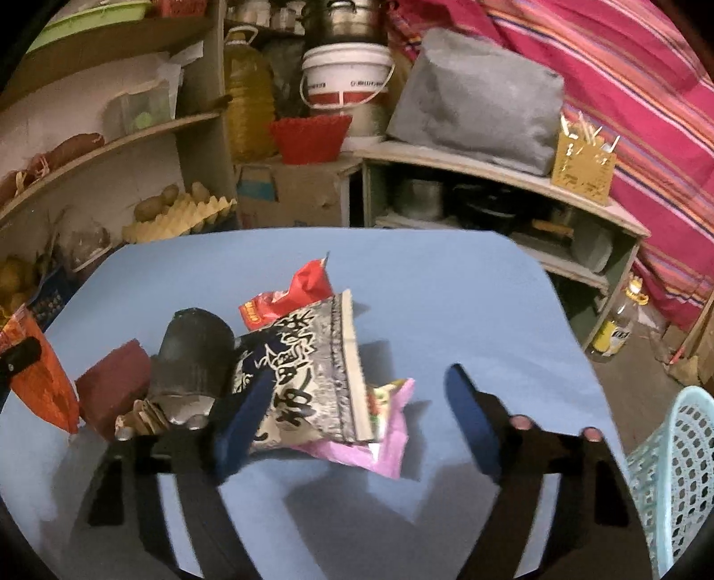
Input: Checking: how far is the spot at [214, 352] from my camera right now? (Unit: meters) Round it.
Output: 0.16
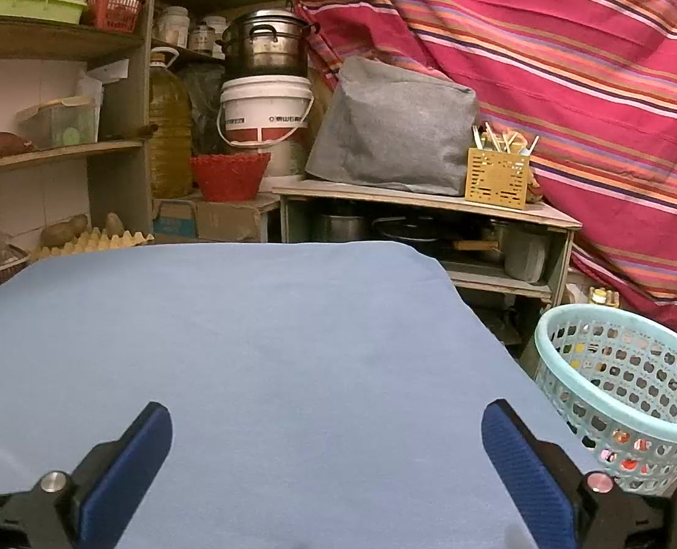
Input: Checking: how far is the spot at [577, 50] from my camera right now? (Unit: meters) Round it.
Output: 0.91
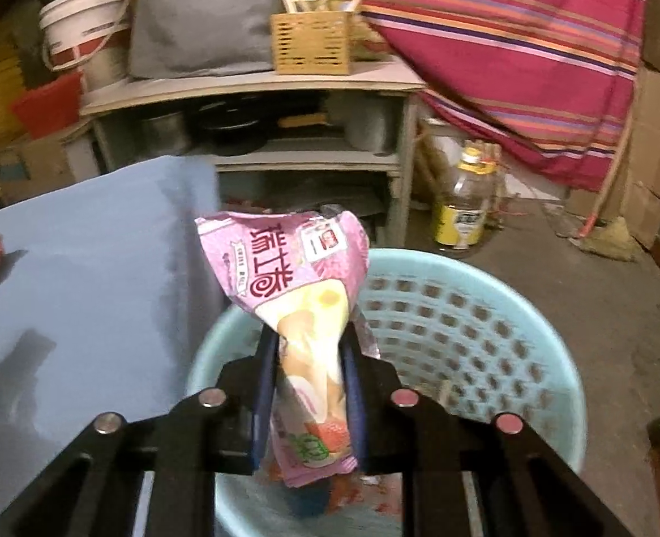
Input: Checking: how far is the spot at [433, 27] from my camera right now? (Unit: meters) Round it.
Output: 0.77
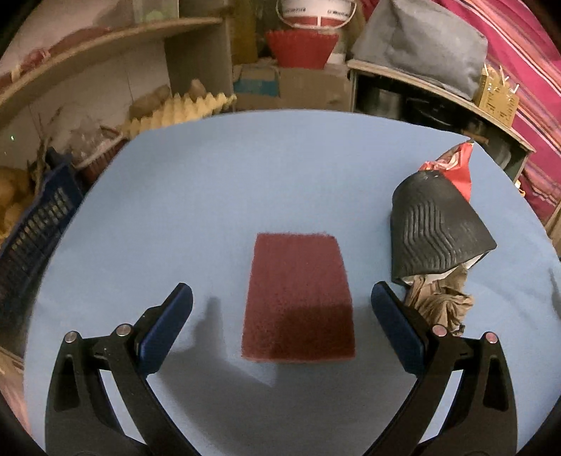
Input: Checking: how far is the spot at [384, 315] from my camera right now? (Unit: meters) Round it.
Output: 0.09
